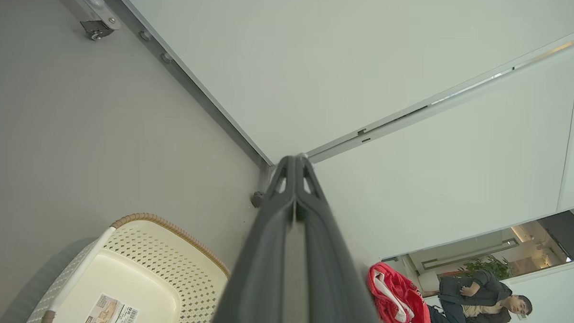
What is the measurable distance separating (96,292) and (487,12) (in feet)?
3.75

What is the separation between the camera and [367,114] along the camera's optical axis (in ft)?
2.82

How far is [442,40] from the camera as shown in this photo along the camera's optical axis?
67.7 centimetres

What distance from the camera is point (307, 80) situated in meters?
0.78

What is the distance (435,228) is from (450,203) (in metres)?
0.21

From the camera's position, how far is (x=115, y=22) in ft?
1.88

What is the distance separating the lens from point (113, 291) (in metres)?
0.43

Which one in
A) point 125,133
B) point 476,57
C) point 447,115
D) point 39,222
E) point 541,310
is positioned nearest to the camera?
point 39,222

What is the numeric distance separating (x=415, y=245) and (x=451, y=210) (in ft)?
1.14

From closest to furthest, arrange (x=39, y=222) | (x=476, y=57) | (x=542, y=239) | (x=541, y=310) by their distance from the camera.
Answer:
(x=39, y=222)
(x=476, y=57)
(x=541, y=310)
(x=542, y=239)

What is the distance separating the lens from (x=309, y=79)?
77.7 cm

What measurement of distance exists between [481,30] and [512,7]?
0.306 feet

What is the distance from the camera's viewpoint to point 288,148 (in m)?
0.98

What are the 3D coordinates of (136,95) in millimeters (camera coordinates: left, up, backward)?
(423, 187, -646)

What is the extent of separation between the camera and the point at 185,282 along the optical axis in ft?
1.70

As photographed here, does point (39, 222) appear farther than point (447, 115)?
No

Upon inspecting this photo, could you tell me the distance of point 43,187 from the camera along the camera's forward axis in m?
0.41

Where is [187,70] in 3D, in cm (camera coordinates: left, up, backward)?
(33.5, 30.6, -77.6)

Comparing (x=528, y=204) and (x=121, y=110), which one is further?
(x=528, y=204)

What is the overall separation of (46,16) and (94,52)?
118 mm

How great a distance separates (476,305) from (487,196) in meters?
2.21

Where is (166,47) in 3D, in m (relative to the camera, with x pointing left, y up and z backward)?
(0.384, 0.365, -0.724)

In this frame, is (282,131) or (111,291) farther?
(282,131)
